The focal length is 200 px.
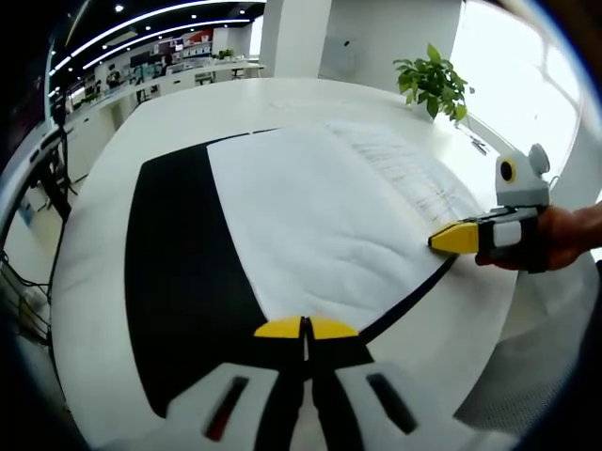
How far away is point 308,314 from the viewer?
0.124 meters

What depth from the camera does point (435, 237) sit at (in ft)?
0.514

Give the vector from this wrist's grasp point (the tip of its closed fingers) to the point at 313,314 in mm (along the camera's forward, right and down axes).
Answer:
(9, 4, 1)

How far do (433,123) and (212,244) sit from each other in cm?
94.4

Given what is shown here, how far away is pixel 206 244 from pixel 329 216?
112 millimetres

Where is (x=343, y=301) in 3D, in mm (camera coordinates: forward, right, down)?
(132, 29, 54)

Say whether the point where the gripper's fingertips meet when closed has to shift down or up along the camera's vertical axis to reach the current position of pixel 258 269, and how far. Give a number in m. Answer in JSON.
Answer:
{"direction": "up", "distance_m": 0.026}

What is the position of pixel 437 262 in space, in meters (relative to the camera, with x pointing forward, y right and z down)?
(0.158, 0.130, 0.036)

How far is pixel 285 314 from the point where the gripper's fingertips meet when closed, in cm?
1.7

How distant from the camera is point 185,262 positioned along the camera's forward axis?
0.138 meters

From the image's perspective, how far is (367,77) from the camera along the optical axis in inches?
88.10

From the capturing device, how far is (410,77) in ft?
1.963

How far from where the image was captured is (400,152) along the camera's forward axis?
30.0cm

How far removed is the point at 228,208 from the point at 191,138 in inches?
7.94

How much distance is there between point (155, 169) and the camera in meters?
0.214

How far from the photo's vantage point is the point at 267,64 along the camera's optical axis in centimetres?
208.1

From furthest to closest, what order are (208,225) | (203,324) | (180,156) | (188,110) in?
(188,110)
(180,156)
(208,225)
(203,324)

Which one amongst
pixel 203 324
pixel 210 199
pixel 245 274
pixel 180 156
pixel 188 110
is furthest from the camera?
pixel 188 110

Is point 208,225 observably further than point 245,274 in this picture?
Yes

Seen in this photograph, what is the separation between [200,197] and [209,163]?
0.067 m

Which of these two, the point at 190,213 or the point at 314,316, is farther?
the point at 190,213

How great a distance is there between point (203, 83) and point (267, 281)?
16.961 ft

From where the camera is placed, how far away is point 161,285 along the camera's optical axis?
0.398 ft

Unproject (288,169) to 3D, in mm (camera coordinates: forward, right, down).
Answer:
(226, -17, -66)

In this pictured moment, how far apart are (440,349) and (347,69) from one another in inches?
138.63

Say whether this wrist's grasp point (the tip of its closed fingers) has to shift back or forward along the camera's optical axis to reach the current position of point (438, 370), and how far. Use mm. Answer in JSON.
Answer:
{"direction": "back", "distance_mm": 18}

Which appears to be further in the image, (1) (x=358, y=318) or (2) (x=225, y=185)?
(2) (x=225, y=185)
